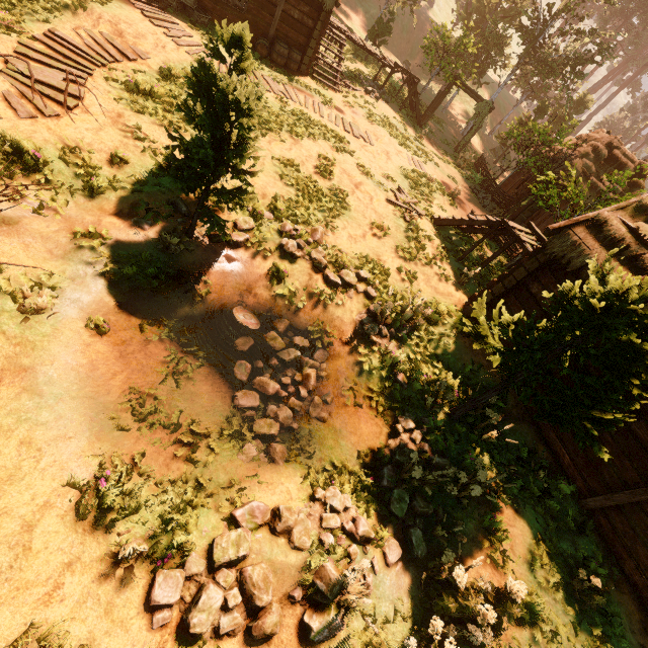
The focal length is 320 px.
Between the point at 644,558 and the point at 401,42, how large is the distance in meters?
50.0

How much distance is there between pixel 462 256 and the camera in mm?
12680

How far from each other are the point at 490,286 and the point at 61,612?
37.9 ft

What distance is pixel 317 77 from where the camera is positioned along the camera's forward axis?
17.7m

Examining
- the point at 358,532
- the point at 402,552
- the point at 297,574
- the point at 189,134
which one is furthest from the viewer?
the point at 189,134

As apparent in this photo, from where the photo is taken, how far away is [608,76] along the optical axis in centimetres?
5019

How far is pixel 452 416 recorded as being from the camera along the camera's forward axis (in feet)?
27.8

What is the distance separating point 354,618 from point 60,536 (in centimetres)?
451

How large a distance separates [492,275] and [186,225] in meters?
12.0

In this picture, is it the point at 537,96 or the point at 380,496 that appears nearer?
the point at 380,496

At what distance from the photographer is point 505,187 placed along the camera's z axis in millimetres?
26641

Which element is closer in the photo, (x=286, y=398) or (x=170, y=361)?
(x=170, y=361)

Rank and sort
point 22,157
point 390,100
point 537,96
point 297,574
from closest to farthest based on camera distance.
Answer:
point 297,574
point 22,157
point 390,100
point 537,96

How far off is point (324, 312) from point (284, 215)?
3.29 metres

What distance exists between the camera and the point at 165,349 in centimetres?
671

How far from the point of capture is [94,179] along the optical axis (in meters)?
7.30

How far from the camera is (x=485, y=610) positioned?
209 inches

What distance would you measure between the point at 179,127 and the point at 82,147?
2986 millimetres

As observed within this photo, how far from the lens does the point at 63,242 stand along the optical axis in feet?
21.0

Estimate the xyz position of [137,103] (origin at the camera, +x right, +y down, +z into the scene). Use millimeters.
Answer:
(-5428, -6399, 9414)

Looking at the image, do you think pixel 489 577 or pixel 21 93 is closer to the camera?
pixel 489 577

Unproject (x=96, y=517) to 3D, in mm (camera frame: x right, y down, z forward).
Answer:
(-3075, 2623, 4383)

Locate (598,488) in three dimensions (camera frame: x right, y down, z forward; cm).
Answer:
(656, 392, 773)
